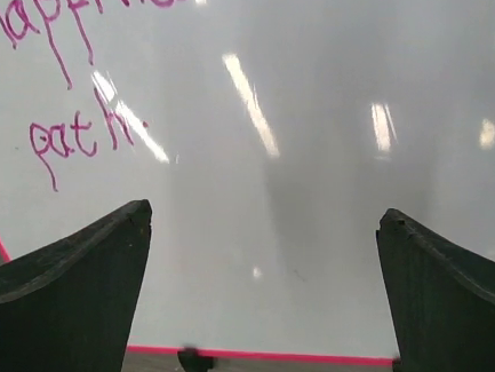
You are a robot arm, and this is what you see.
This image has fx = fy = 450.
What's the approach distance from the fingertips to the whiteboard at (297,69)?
8.8 centimeters or so.

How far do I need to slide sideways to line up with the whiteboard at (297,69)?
My estimate is 1.5 centimeters to the right.

